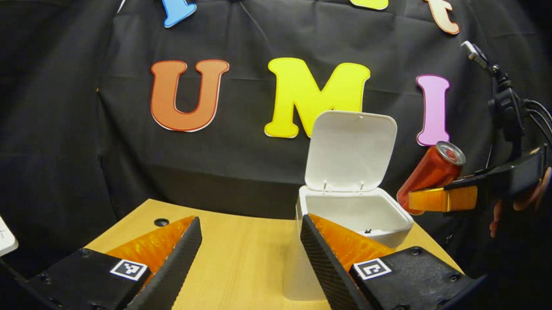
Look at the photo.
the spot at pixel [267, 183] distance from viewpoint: 69 cm
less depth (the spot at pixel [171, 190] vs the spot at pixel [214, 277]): the spot at pixel [214, 277]
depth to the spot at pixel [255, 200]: 71 cm
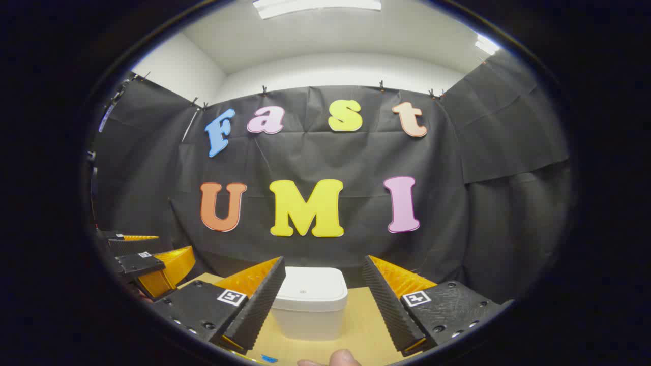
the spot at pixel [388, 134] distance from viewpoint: 74 cm
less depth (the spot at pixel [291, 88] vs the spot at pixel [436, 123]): the spot at pixel [436, 123]
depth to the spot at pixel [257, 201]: 74 cm
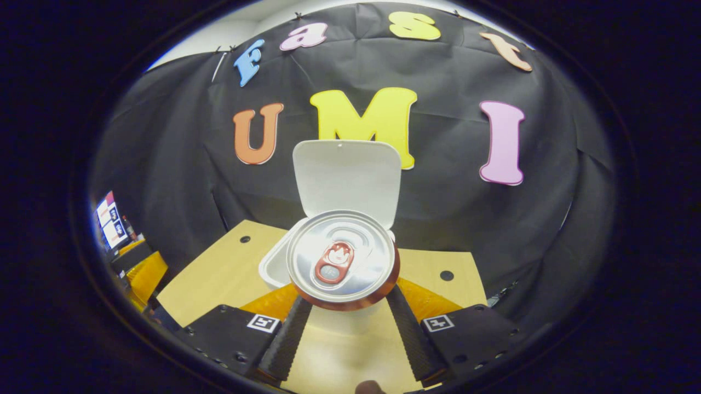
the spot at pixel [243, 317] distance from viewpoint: 7 cm
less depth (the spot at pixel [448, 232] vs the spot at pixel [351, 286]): the spot at pixel [351, 286]
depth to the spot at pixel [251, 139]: 61 cm
